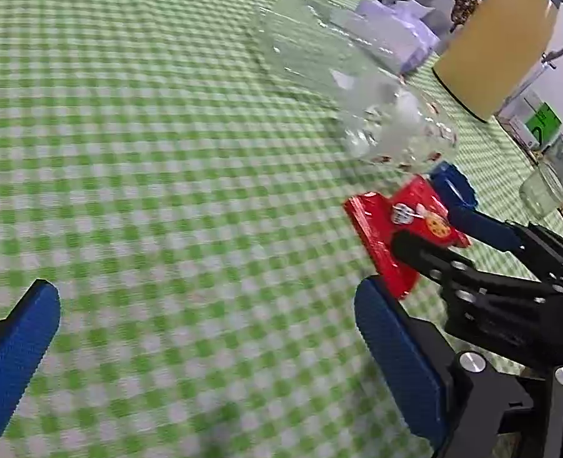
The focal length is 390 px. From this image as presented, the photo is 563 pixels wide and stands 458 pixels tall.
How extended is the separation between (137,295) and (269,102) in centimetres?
18.3

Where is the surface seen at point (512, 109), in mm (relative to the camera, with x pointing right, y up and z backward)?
(1571, 698, -2129)

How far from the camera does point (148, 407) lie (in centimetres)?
12.7

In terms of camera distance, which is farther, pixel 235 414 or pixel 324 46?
pixel 324 46

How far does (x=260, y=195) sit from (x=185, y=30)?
170mm

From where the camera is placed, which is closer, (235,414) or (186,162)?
(235,414)

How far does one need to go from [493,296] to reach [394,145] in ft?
0.456

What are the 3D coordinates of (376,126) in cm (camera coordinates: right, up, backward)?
(7.0, 7.1, -26.5)

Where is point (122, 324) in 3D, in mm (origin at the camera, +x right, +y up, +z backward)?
(-61, -39, -139)

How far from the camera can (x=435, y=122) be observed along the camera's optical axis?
10.58 inches

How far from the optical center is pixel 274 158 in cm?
24.2

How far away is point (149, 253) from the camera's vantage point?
16.2 cm

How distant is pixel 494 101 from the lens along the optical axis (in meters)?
0.555

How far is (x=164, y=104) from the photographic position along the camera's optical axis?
21.9cm

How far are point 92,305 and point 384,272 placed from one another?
0.167 m

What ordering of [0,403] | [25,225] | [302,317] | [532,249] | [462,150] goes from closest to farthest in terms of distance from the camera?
[0,403] < [25,225] < [302,317] < [532,249] < [462,150]

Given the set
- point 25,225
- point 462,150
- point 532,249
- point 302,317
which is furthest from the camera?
point 462,150

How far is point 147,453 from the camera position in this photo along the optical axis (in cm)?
11.7

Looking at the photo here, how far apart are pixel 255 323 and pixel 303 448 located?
6.3cm

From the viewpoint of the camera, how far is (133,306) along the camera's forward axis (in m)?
0.145

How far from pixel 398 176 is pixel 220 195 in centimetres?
17.6

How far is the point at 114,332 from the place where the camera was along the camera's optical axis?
0.135 m

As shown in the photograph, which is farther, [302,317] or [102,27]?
[102,27]
